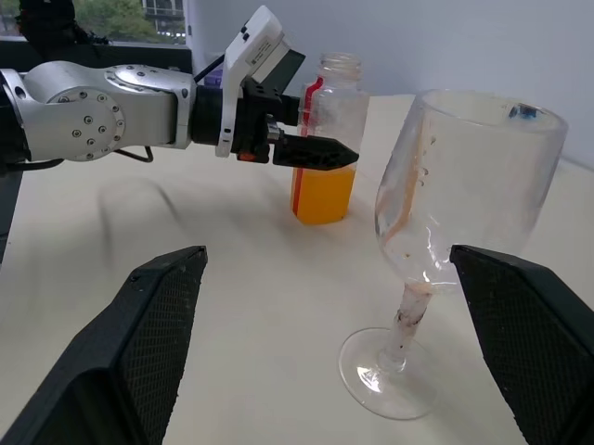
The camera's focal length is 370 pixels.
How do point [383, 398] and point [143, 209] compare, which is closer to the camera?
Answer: Point [383, 398].
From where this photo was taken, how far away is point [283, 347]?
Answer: 250 millimetres.
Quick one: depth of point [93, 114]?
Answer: 256 millimetres.
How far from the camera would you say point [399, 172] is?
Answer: 154 millimetres.
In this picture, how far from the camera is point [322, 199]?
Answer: 362 millimetres.
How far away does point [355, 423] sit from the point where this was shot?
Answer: 211 millimetres.
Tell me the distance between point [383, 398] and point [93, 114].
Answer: 271 millimetres.
